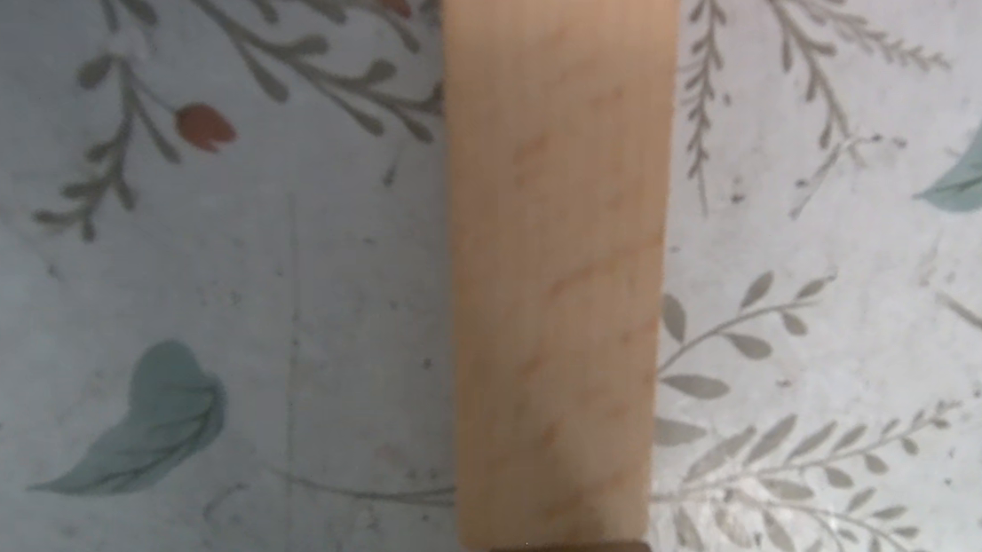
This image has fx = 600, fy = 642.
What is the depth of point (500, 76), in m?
0.06
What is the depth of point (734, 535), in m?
0.10
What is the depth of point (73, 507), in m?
0.08
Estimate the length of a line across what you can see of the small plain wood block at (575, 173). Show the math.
Real size ≈ 2.4 cm
Edges: (448, 173), (667, 173)
Size in pixels = 667 - 448 = 219 px
